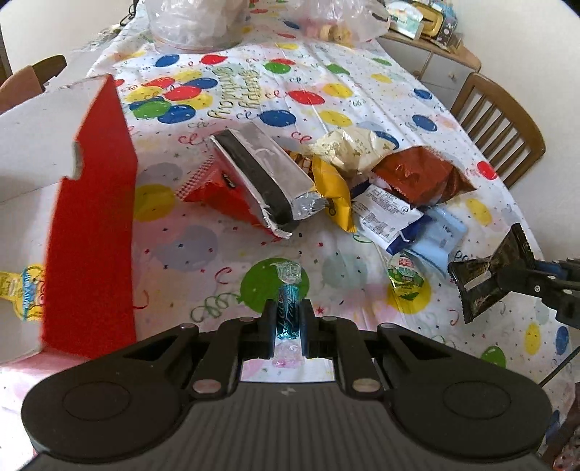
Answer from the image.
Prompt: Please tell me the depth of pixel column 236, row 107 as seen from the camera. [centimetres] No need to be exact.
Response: approximately 31 cm

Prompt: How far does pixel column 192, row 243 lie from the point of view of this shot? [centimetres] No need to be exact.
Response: approximately 21 cm

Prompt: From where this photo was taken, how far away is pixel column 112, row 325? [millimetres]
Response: approximately 130 mm

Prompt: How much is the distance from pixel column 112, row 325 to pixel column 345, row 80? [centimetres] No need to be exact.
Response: approximately 45 cm

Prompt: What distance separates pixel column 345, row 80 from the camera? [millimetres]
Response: approximately 383 mm

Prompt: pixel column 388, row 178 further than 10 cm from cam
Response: yes

